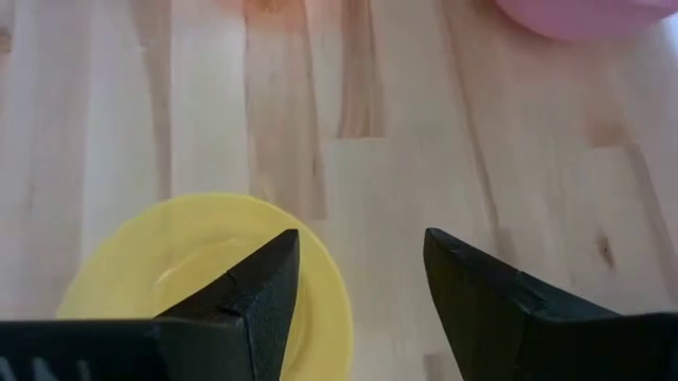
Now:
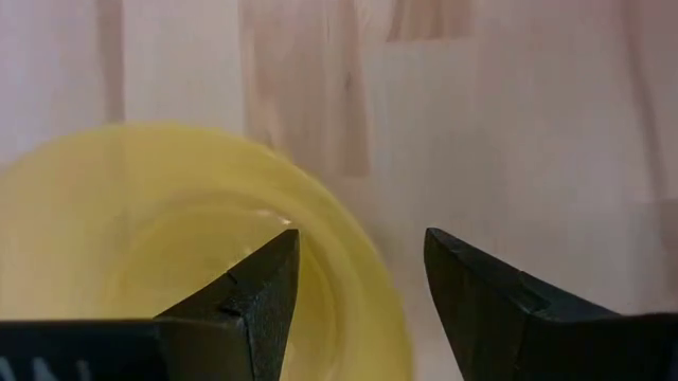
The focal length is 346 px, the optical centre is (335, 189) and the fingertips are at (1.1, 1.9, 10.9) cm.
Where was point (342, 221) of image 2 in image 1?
[315, 250]
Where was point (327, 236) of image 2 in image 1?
[305, 263]
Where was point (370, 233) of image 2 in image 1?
[333, 257]
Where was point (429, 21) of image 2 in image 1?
[361, 127]
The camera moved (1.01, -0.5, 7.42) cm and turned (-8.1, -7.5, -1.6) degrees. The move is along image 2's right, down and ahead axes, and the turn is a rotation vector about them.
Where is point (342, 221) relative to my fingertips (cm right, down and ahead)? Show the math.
Match in image 1: (315, 250)
Lens distortion: small
Corrected for the turn = (315, 250) rotated by (8.1, 7.5, 1.6) degrees = (359, 200)
Shift in y = 200 − 221 = -21 px
Pixels from centre = 200 − 189 = 11 px
Depth = (focal length × move down − pixels from centre × move ahead) ÷ shift = (346 × (-0.5) − 11 × 7.42) ÷ (-21) = (-173 − 81.62) ÷ (-21) = -254.62 ÷ (-21) = 12.1 cm
Right of the camera = (x − centre x) × depth ÷ focal length = (342 − 335) × 12.1 ÷ 346 = 0.2 cm
Down from the camera = (y − centre y) × depth ÷ focal length = (221 − 189) × 12.1 ÷ 346 = 1.1 cm
Offset = (right, down, depth) − fingertips = (0.2, 1.1, 12.1) − (1.1, 1.9, 10.9) = (-0.9, -0.8, 1.2) cm
Would closing now pinch that exact spot? maybe
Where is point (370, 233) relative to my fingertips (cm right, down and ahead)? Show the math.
Match in image 1: (333, 257)
Lens distortion: small
Corrected for the turn = (333, 257) rotated by (8.1, 7.5, 1.6) degrees = (377, 208)
Shift in y = 208 − 233 = -25 px
Pixels from centre = 208 − 189 = 19 px
Depth = (focal length × move down − pixels from centre × move ahead) ÷ shift = (346 × (-0.5) − 19 × 7.42) ÷ (-25) = (-173 − 140.98) ÷ (-25) = -313.98 ÷ (-25) = 12.6 cm
Right of the camera = (x − centre x) × depth ÷ focal length = (370 − 335) × 12.6 ÷ 346 = 1.3 cm
Down from the camera = (y − centre y) × depth ÷ focal length = (233 − 189) × 12.6 ÷ 346 = 1.6 cm
Offset = (right, down, depth) − fingertips = (1.3, 1.6, 12.6) − (1.1, 1.9, 10.9) = (0.2, -0.3, 1.7) cm
Would closing now pinch that exact spot? no
